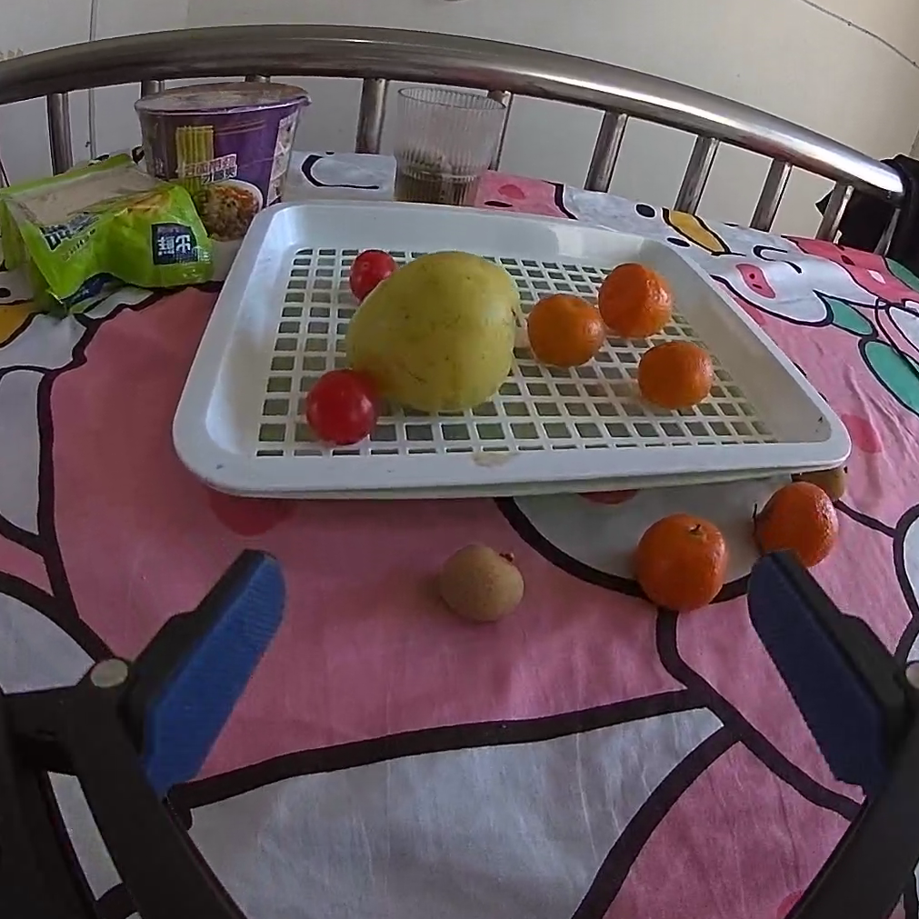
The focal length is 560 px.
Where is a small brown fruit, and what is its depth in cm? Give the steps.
Location: (480, 581)
Endpoints: (441, 571), (522, 597)
Apparent span = sqrt((522 - 441)**2 + (597 - 571)**2) = 85 px
Real span ~ 2.9 cm
Depth = focal length * real span / apparent span = 560 * 2.9 / 85 = 19.1 cm
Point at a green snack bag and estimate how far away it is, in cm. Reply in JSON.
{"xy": [92, 227], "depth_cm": 23.6}
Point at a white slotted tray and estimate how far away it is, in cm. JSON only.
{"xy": [556, 428], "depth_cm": 25.8}
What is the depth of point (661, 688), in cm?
17.4
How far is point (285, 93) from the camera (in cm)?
34.5
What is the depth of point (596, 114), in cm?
155.5
